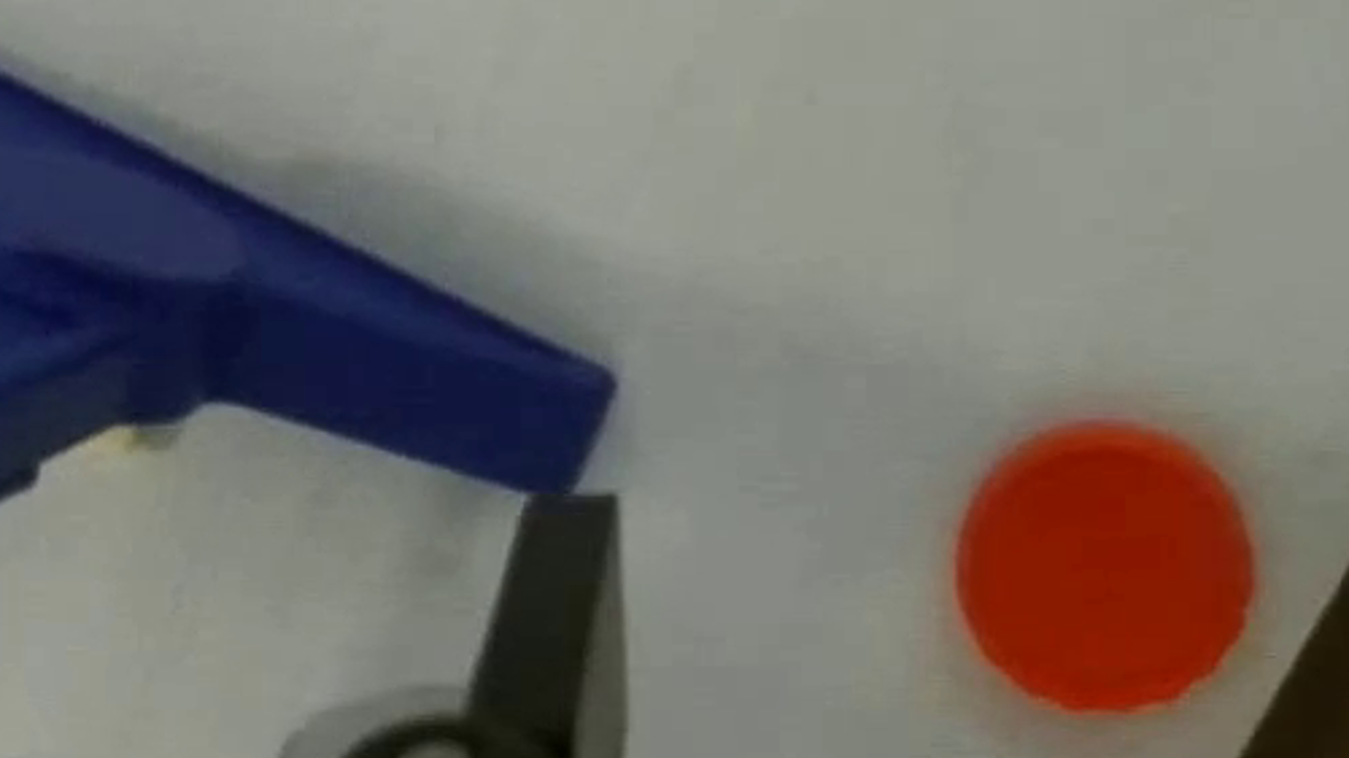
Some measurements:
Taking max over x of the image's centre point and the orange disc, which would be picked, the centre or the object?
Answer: the object
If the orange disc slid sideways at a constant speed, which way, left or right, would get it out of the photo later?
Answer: left
